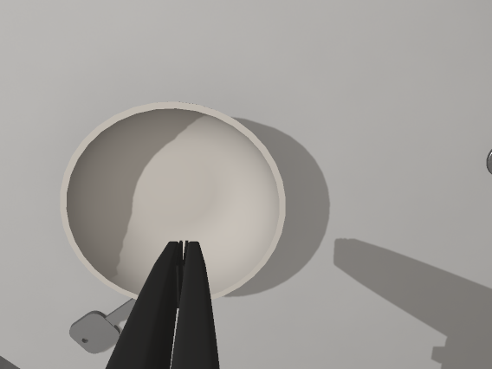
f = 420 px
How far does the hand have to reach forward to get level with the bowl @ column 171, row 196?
approx. 82 mm

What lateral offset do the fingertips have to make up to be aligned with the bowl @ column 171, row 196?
12 mm to the left

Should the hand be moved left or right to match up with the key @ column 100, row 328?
left

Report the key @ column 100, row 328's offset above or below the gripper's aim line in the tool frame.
97 mm down

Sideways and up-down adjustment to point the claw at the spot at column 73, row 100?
61 mm to the left, 43 mm up

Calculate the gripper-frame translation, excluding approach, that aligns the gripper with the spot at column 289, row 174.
52 mm to the right, 2 mm up

